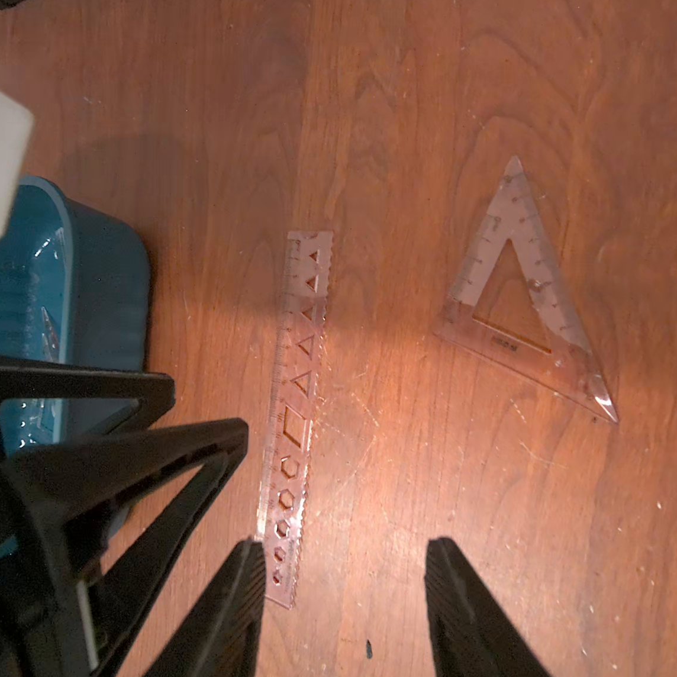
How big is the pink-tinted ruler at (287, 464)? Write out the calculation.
Physical size ≈ 20.5 cm
Opposite edges: (273, 601), (311, 232)
Size in pixels = sqrt((311 - 273)^2 + (601 - 232)^2) = 371 px
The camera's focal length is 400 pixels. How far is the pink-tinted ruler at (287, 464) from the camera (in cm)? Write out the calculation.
Depth = focal length * physical size / size in pixels = 400 * 20.5 / 371 = 22.1 cm
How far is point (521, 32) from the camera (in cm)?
18.7
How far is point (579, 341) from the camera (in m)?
0.175
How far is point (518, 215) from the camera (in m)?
0.186
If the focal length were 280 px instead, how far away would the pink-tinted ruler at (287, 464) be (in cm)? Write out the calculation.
Depth = focal length * physical size / size in pixels = 280 * 20.5 / 371 = 15.5 cm
